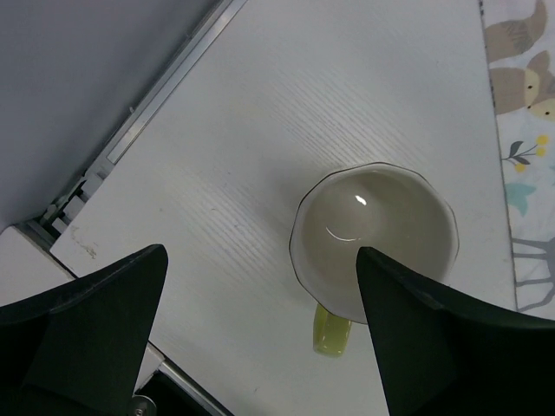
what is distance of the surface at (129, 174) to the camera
around 29 centimeters
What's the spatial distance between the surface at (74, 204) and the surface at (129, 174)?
around 7 centimeters
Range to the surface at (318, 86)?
around 27 centimeters
